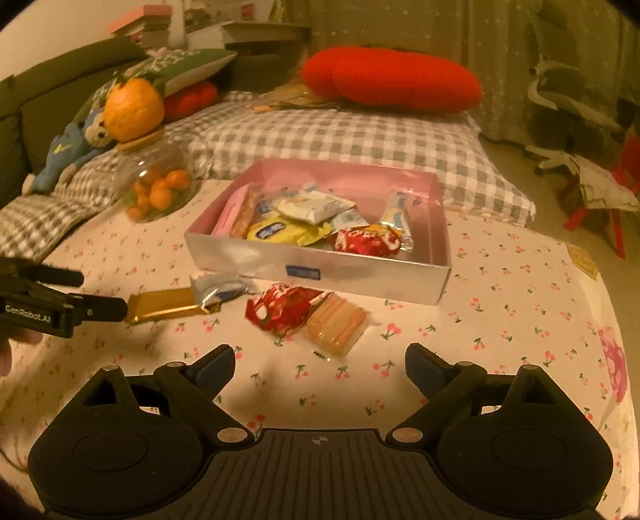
Okay, the surface at (237,235) versus the surface at (469,429): which one's closer to the camera?
Closer: the surface at (469,429)
Need depth of the surface at (535,142) from the camera. [centimetres]
Maybe 146.6 centimeters.
What depth would a depth sensor at the camera report for the surface at (205,122) (centimetres)?
62.6 centimeters, roughly.
Verify: the surface at (321,323) has smaller depth from the camera than the surface at (314,178).
Yes
Measure the surface at (314,178) to the surface at (469,429), straight line. [centimetres]
40.2 centimeters
how far away is the surface at (379,402) from the camera in this shot
[centimetres]
That's 19.5 centimeters.
